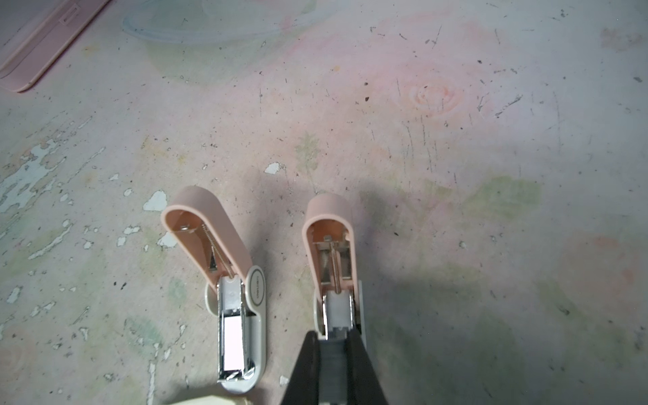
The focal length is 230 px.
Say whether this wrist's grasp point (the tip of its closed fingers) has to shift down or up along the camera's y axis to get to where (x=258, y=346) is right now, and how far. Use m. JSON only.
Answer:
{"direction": "down", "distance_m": 0.026}

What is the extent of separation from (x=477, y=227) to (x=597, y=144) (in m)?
0.104

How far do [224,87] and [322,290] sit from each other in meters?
0.204

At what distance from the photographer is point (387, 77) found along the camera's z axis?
198 mm

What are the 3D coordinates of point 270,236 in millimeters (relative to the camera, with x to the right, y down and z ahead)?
(-43, 17, 167)

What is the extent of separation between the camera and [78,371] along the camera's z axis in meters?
0.155

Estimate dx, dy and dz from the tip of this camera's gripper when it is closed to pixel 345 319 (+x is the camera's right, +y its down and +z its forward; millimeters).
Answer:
(10, 4, 29)

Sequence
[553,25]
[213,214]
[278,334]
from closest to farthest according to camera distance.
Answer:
1. [213,214]
2. [278,334]
3. [553,25]

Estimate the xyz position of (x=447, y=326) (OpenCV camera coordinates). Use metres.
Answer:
(0.070, 0.064, 0.136)

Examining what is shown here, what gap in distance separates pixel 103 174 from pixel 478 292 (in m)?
0.311

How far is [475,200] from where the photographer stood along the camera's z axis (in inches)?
6.16

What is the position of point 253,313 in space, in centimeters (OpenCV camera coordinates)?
(-4.8, 6.0, 14.4)

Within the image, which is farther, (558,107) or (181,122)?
(181,122)

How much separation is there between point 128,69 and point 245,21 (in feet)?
0.441

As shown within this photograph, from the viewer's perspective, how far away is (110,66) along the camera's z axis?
0.823 feet

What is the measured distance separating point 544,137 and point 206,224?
0.745 ft

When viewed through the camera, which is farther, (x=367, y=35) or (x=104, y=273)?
(x=367, y=35)

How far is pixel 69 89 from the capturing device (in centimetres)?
24.7

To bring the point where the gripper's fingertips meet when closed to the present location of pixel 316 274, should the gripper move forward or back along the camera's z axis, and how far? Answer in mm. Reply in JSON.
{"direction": "forward", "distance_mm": 20}

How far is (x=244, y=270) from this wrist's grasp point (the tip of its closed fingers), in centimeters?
6.5

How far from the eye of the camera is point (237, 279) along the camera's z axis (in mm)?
139

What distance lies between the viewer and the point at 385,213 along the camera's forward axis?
0.529ft

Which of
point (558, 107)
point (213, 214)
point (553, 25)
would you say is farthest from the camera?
point (553, 25)

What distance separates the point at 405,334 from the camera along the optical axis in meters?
0.137

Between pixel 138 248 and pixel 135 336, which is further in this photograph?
pixel 138 248

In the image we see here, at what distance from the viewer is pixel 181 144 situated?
0.671ft

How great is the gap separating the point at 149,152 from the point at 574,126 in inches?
13.45
